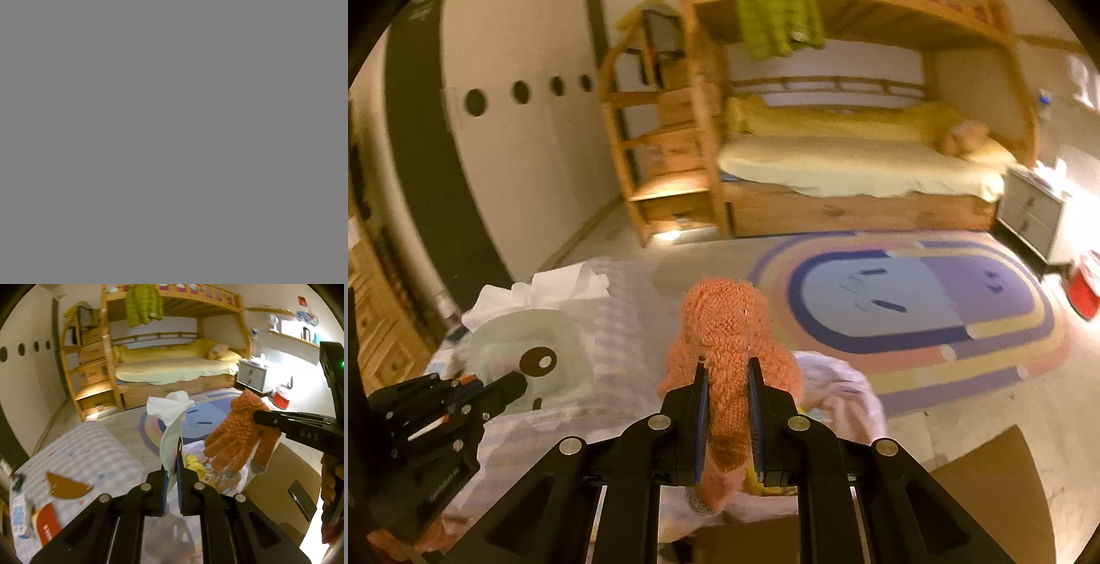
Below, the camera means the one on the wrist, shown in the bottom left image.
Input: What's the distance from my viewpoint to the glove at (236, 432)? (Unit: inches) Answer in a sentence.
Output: Relative to the camera, the glove at (236, 432) sits at a depth of 6.8 inches.
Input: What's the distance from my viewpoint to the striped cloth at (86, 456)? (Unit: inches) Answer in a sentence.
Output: Relative to the camera, the striped cloth at (86, 456) sits at a depth of 10.5 inches.
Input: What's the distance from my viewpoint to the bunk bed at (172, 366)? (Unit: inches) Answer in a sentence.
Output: Relative to the camera, the bunk bed at (172, 366) sits at a depth of 51.5 inches.
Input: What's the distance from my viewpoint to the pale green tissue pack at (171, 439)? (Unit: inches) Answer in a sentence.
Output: Relative to the camera, the pale green tissue pack at (171, 439) sits at a depth of 4.2 inches.
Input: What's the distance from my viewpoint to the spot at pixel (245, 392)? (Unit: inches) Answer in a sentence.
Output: Relative to the camera, the spot at pixel (245, 392) sits at a depth of 6.4 inches.
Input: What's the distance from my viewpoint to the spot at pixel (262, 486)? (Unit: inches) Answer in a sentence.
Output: Relative to the camera, the spot at pixel (262, 486) sits at a depth of 11.6 inches.
